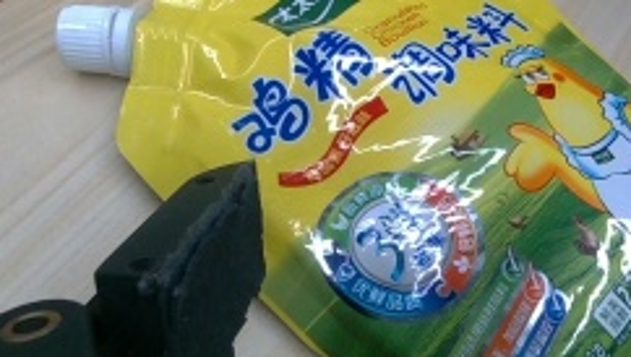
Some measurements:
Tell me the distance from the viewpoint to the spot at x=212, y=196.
Around 3.4 inches.

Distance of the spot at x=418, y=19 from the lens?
It's 7.3 inches away.

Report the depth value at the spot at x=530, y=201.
I'd estimate 5.8 inches.

